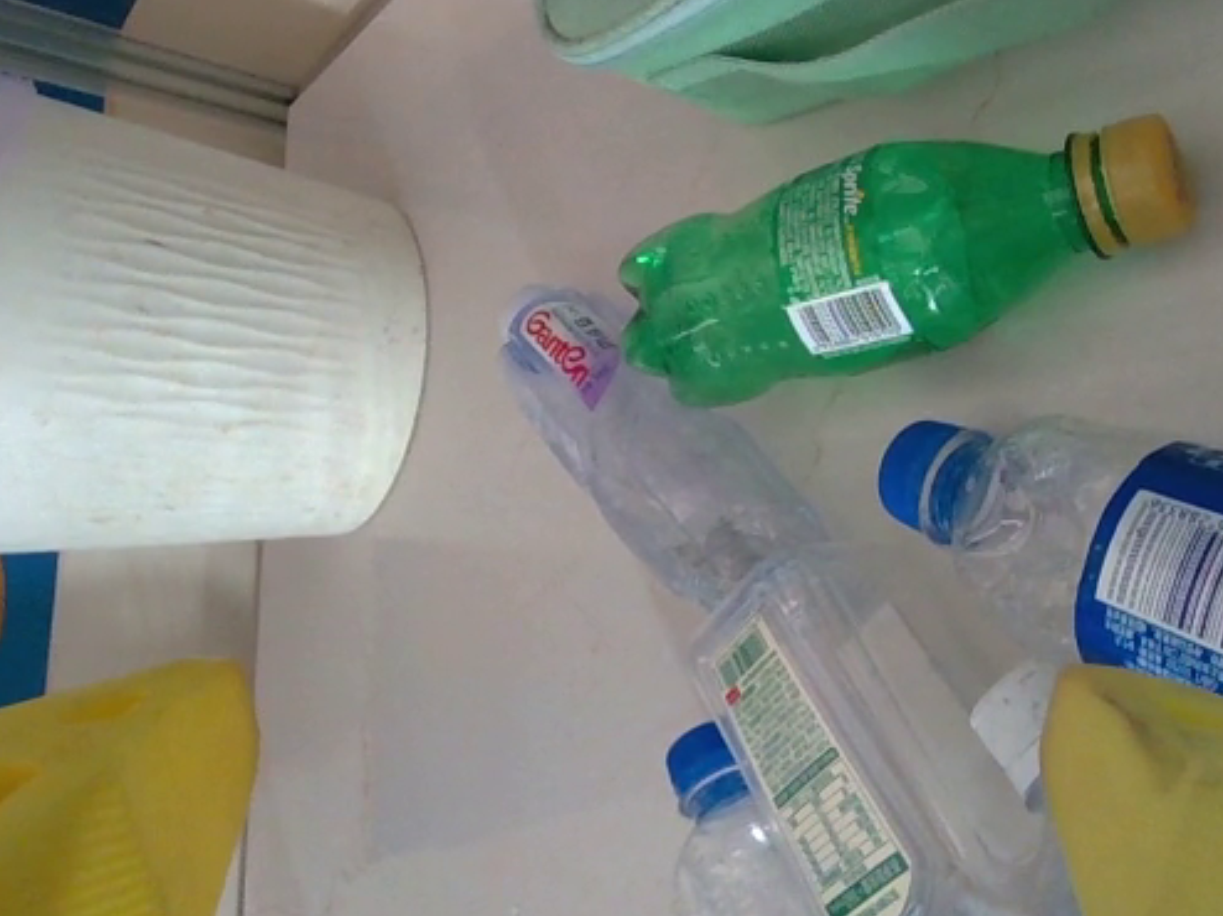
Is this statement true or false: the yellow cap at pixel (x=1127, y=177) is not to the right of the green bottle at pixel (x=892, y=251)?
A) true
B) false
B
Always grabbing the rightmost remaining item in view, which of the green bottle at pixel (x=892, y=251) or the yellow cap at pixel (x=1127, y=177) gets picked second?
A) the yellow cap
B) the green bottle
B
